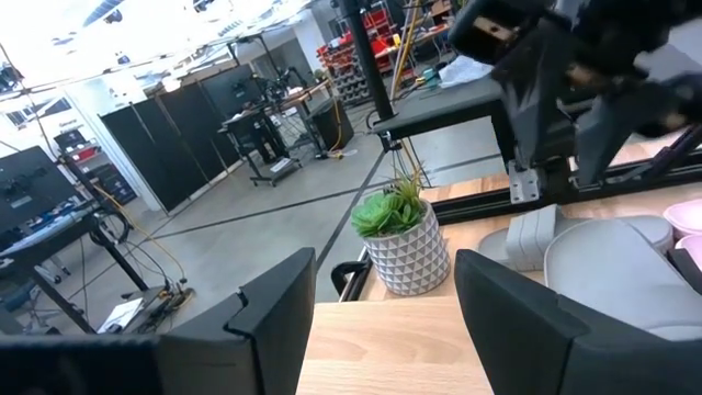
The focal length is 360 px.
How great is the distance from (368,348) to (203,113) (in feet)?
16.743

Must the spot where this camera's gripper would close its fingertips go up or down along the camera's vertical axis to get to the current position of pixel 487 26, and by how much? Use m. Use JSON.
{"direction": "up", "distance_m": 0.131}

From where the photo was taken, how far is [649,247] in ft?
0.931

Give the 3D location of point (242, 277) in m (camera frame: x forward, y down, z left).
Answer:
(2.738, 0.588, 0.859)

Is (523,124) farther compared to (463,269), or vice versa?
(523,124)

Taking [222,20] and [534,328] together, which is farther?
[222,20]

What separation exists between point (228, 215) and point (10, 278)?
199.4 cm

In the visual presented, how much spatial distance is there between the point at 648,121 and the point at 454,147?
10.425ft

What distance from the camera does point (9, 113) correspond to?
3.748 m

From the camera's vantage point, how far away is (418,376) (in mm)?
361

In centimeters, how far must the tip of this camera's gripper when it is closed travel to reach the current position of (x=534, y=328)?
4.9

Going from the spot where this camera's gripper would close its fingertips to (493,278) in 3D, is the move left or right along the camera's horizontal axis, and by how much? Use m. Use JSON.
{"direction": "right", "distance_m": 0.023}

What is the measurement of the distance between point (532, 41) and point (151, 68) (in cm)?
545.5

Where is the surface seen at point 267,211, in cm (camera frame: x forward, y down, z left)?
(372.8, 10.9, 91.3)

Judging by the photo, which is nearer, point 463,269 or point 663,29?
point 463,269

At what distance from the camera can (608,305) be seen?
257 millimetres

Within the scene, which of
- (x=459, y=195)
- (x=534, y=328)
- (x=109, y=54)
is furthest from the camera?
(x=109, y=54)

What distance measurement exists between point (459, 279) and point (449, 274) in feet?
1.777

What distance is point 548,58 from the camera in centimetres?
21.7

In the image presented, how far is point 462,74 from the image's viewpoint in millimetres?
1096

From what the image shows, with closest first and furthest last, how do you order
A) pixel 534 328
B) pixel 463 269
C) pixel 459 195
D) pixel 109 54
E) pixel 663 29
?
pixel 534 328, pixel 463 269, pixel 663 29, pixel 459 195, pixel 109 54

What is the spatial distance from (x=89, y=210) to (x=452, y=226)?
2.822 metres

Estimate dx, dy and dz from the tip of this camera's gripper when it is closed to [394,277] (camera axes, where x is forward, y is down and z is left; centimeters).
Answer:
(48.2, 10.8, -5.7)

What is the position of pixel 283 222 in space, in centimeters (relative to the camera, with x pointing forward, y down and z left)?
(333.4, 20.0, 66.2)

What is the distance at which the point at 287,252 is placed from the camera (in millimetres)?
2770

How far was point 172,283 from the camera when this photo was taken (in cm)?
297.2

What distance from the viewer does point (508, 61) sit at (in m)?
0.239
